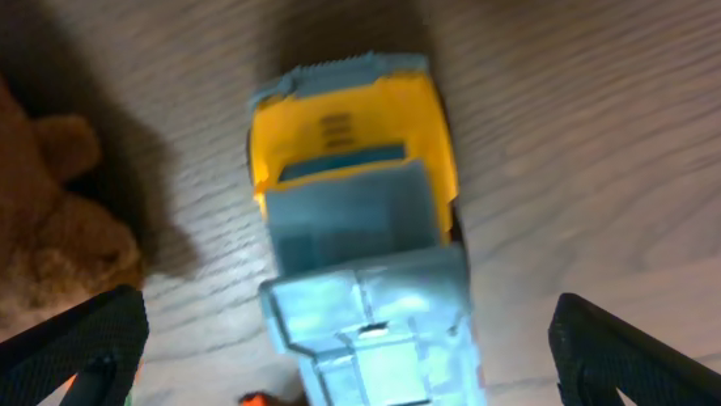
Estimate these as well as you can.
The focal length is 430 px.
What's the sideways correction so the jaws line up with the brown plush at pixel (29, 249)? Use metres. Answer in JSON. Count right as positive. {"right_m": -0.092}
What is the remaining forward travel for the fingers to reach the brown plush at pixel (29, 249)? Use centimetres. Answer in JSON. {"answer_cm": 3.0}
